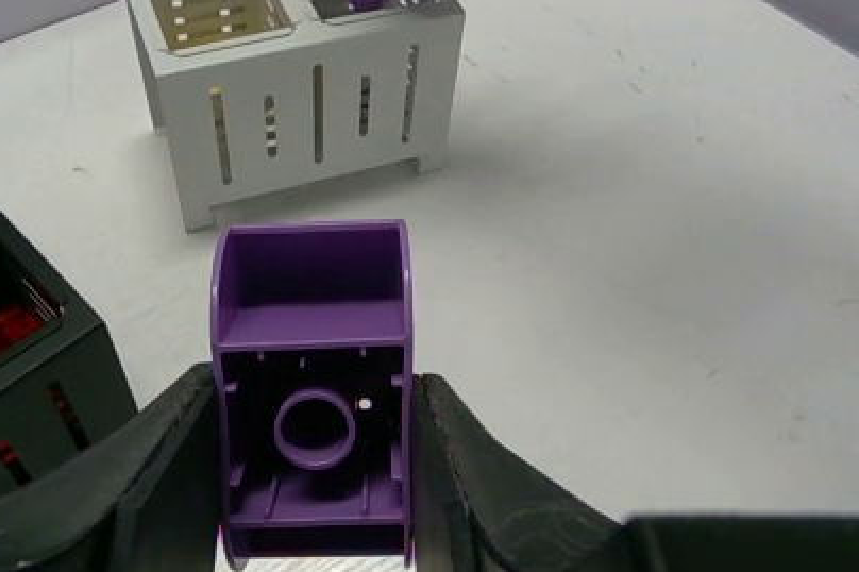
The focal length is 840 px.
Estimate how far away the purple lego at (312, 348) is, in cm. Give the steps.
Real size ≈ 5.8 cm
Edge pixels: (308, 224), (320, 553)
Size in pixels = √((320 - 308)² + (553 - 224)²) = 329 px
Distance from the camera = focal length × real size / size in pixels = 840 × 5.8 / 329 = 14.8 cm
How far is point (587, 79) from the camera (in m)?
0.666
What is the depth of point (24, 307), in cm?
43.4
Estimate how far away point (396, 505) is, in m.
0.141
